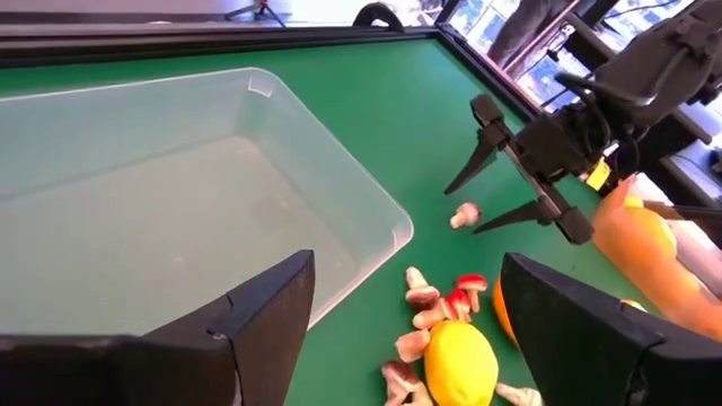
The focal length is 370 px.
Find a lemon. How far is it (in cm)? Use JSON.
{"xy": [459, 359], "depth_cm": 25.1}
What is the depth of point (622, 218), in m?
0.510
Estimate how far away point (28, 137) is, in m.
0.204
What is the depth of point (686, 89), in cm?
26.8
